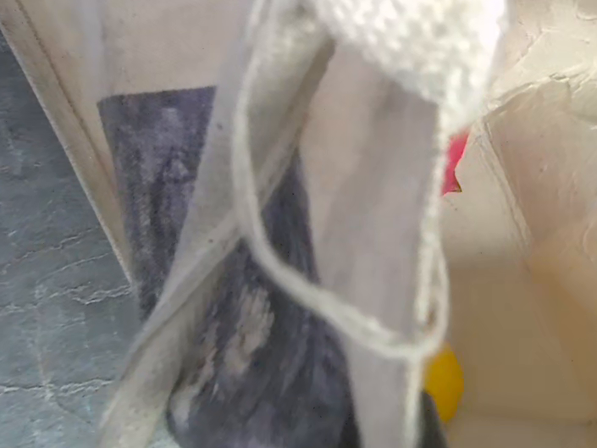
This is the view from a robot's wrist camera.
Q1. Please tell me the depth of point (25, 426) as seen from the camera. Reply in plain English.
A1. Seen from the camera, point (25, 426) lies at a depth of 322 millimeters.

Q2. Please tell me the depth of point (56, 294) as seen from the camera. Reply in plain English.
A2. Seen from the camera, point (56, 294) lies at a depth of 324 millimeters.

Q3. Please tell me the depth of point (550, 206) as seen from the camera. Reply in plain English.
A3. Seen from the camera, point (550, 206) lies at a depth of 309 millimeters.

